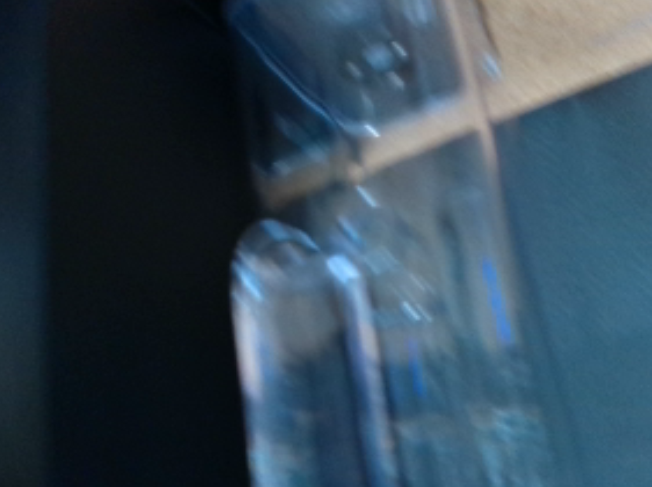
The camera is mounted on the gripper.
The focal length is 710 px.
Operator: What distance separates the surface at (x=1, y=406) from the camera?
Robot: 13.8 cm
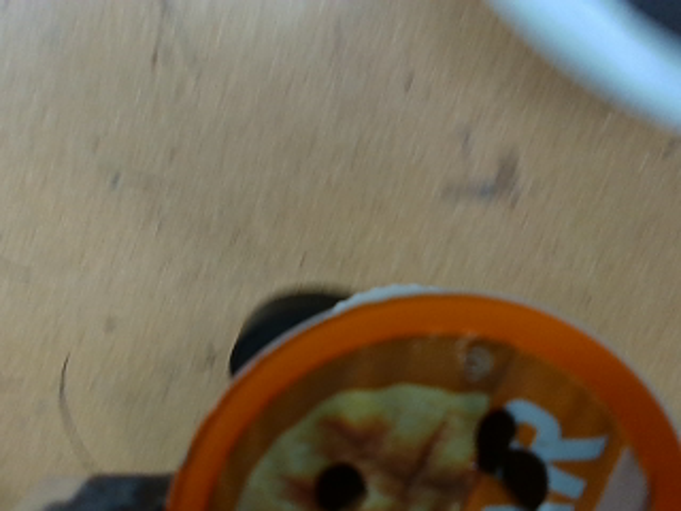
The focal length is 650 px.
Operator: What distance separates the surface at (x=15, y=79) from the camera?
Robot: 38.5 cm
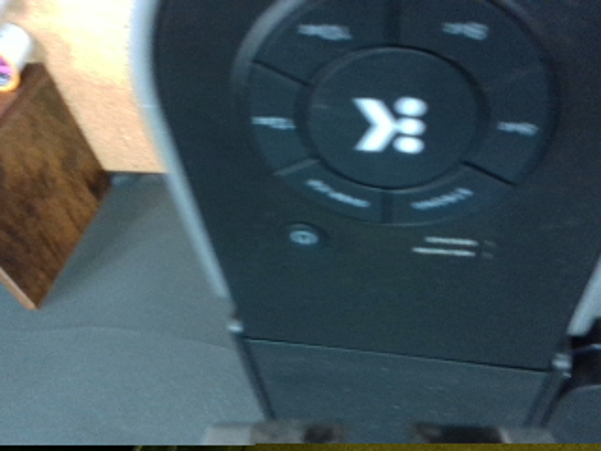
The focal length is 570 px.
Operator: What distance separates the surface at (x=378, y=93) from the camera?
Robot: 12.1 cm
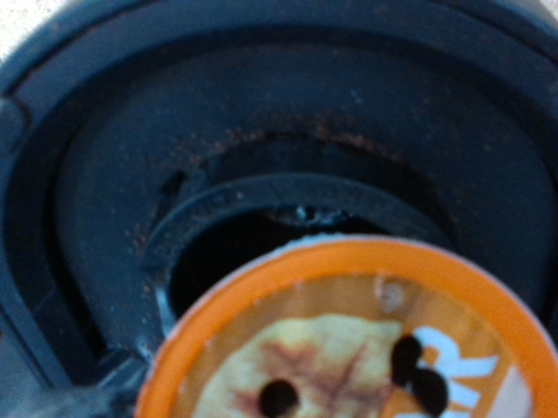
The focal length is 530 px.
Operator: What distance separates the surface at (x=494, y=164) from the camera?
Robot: 8.5 cm
